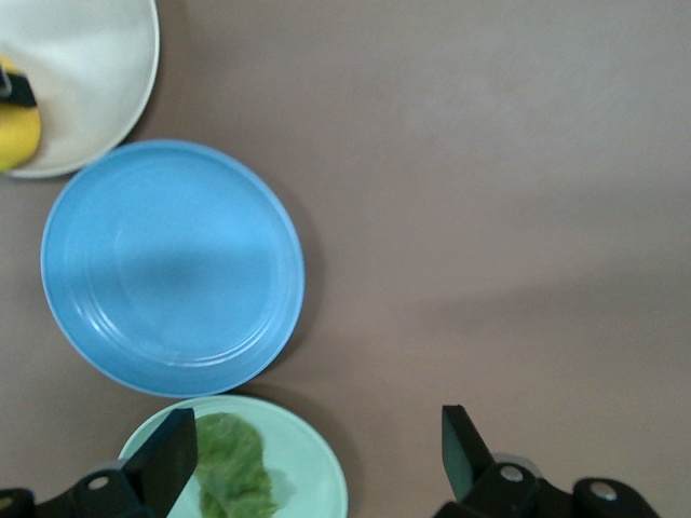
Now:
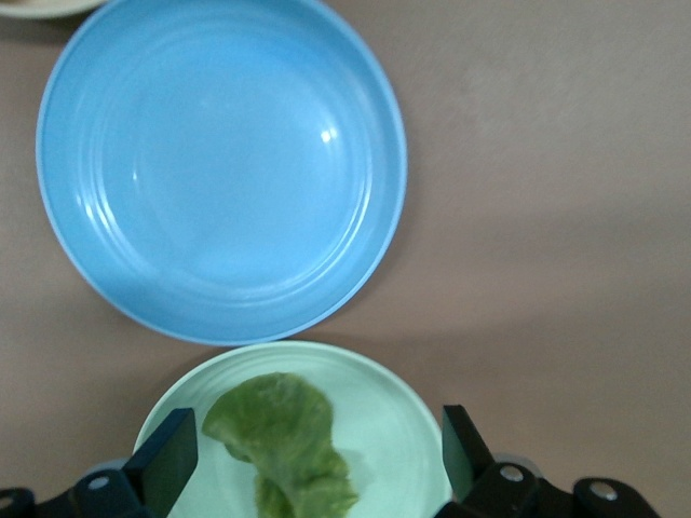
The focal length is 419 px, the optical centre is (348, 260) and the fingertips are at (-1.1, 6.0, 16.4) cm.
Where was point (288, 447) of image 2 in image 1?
[224, 470]
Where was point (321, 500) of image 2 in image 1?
[248, 508]
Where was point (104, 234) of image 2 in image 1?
[91, 315]
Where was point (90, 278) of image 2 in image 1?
[78, 347]
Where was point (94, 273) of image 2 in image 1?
[82, 343]
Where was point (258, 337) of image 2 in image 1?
[205, 391]
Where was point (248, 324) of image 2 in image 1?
[198, 380]
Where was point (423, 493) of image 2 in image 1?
[331, 504]
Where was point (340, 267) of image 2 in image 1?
[264, 338]
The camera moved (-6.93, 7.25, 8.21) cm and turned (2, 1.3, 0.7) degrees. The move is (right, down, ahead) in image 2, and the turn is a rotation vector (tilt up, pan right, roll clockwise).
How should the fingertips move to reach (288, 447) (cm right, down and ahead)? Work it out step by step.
Match in image 1: (224, 470)
Lens distortion: small
Corrected for the turn = (224, 470) rotated by (-2, -1.3, -0.7) degrees = (214, 492)
Shift in x = 214 - 288 = -74 px
Pixels from centre = 214 - 348 = -134 px
Depth = (focal length * move right - pixels from centre * move ahead) / shift = (419 * (-6.93) - (-134) * 8.21) / (-74) = (-2903.67 - (-1100.14)) / (-74) = -1803.53 / (-74) = 24.4 cm
Right of the camera = (x - centre x) * depth / focal length = (288 - 348) * 24.4 / 419 = -3.5 cm
Down from the camera = (y - centre y) * depth / focal length = (447 - 260) * 24.4 / 419 = 10.9 cm
From the fingertips = (right, down, depth) - fingertips = (-3.5, 10.9, 24.4) - (-1.1, 6.0, 16.4) = (-2.4, 4.9, 8.0) cm
Between the fingers? no
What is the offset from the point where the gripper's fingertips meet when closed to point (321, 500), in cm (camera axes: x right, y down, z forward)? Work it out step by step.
Match in image 1: (248, 508)
Lens distortion: small
Corrected for the turn = (248, 508) rotated by (-2, -1.3, -0.7) degrees = (239, 531)
Shift in x = 239 - 321 = -82 px
Pixels from centre = 239 - 348 = -109 px
Depth = (focal length * move right - pixels from centre * move ahead) / shift = (419 * (-6.93) - (-109) * 8.21) / (-82) = (-2903.67 - (-894.89)) / (-82) = -2008.78 / (-82) = 24.5 cm
Right of the camera = (x - centre x) * depth / focal length = (321 - 348) * 24.5 / 419 = -1.6 cm
Down from the camera = (y - centre y) * depth / focal length = (500 - 260) * 24.5 / 419 = 14.0 cm
From the fingertips = (right, down, depth) - fingertips = (-1.6, 14.0, 24.5) - (-1.1, 6.0, 16.4) = (-0.5, 8.0, 8.1) cm
Between the fingers? no
